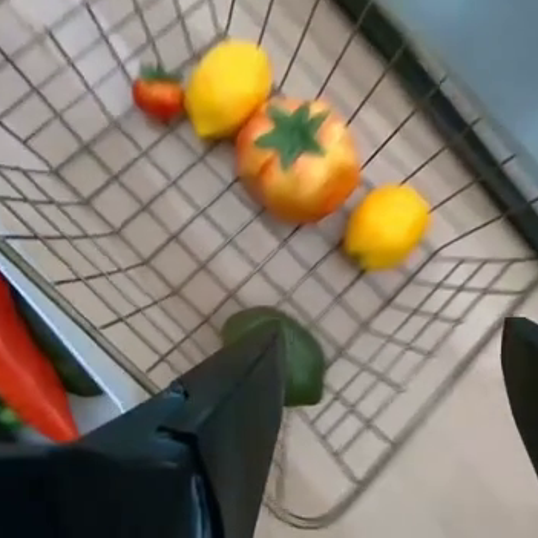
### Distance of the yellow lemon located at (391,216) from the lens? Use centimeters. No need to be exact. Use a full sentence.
The yellow lemon located at (391,216) is at a depth of 32 cm.

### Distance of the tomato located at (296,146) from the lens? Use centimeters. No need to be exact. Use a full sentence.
The tomato located at (296,146) is at a depth of 30 cm.

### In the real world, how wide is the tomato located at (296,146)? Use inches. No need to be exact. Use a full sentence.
The breadth of the tomato located at (296,146) is about 3 in.

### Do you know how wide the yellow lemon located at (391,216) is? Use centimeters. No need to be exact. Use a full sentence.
A grasp on the yellow lemon located at (391,216) requires a jaw opening of about 6 cm.

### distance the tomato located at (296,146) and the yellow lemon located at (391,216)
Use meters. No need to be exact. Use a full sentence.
The distance from the tomato located at (296,146) to the yellow lemon located at (391,216) is 0.08 m.

